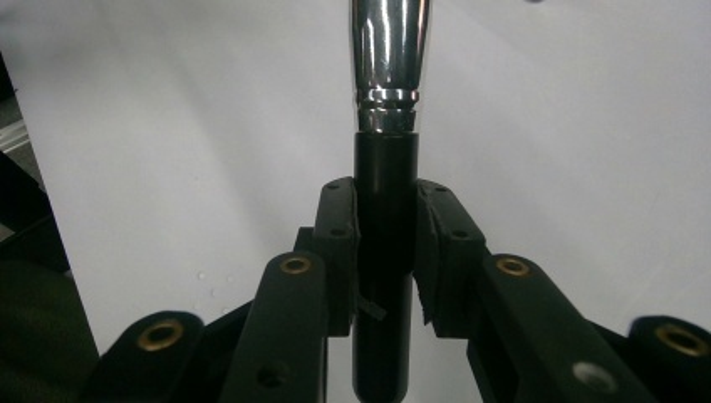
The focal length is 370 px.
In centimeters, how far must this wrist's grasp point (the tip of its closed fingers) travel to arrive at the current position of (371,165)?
3.5

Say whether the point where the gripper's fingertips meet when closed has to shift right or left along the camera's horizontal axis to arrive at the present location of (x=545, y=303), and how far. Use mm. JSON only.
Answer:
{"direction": "right", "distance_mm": 21}

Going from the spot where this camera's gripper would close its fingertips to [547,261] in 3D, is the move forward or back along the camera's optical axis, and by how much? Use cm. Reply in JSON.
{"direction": "forward", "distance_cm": 5.7}

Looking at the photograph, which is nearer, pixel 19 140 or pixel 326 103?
pixel 326 103

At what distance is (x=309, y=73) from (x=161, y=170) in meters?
0.10

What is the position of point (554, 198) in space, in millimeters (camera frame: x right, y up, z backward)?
(100, 1, -183)

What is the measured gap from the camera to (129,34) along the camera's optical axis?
0.26 m

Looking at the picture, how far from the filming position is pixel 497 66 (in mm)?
223

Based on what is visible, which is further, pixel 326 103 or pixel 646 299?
pixel 326 103

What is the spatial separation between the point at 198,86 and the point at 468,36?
176 millimetres

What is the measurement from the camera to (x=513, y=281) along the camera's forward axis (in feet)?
0.21

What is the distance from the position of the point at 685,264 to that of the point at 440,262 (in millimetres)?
164

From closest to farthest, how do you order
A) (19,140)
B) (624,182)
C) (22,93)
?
(624,182) < (22,93) < (19,140)

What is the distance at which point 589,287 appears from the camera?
0.16 metres

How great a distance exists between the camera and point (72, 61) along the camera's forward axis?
0.811ft

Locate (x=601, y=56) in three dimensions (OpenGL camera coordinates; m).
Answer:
(0.151, 0.089, -0.222)

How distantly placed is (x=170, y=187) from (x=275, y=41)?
119 mm

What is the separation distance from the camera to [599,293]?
162 mm

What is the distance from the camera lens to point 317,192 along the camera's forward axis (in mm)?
192

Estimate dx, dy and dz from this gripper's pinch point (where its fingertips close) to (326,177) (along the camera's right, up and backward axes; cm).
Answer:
(-2.4, 1.9, -8.3)

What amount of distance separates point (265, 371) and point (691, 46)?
30.0cm

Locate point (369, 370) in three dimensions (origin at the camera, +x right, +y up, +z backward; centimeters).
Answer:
(0.4, -4.3, -9.2)

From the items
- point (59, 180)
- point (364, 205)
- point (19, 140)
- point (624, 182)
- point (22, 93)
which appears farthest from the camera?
point (19, 140)

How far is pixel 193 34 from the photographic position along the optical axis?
251 millimetres

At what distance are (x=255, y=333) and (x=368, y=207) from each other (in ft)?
0.13

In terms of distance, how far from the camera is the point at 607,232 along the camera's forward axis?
17.3 cm
